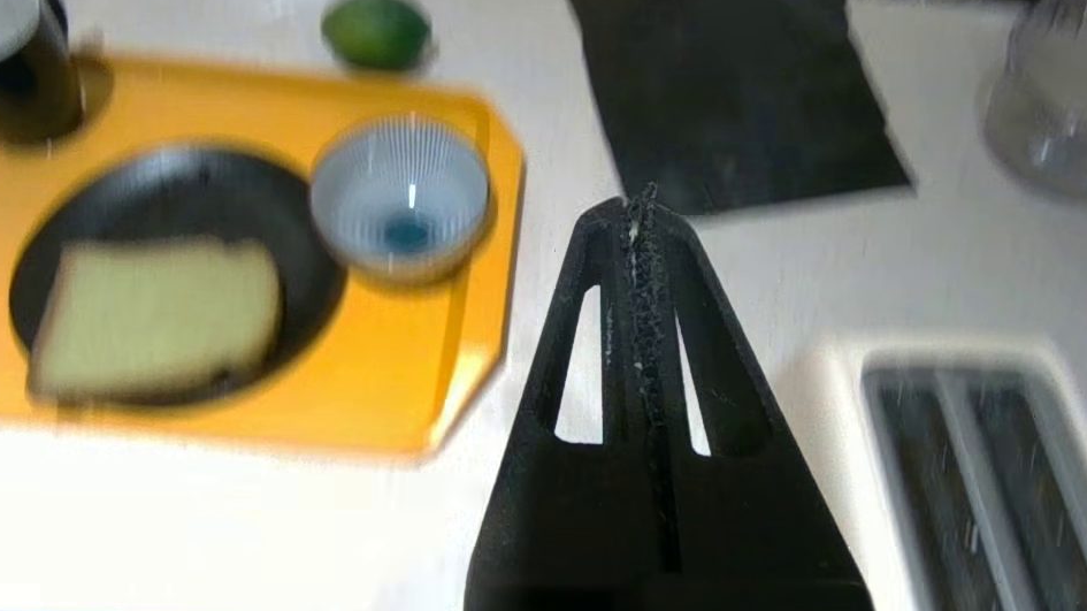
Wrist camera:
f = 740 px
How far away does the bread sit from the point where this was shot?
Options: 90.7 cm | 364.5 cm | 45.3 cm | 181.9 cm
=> 45.3 cm
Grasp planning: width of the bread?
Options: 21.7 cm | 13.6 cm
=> 13.6 cm
